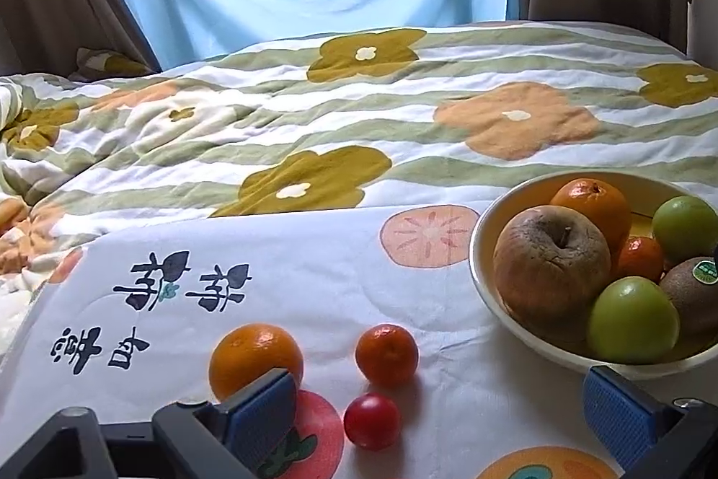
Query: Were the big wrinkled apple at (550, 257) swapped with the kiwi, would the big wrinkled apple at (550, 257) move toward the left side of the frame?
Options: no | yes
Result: no
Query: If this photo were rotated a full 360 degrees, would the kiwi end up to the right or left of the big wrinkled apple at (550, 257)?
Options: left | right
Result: right
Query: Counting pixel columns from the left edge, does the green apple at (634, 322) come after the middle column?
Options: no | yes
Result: yes
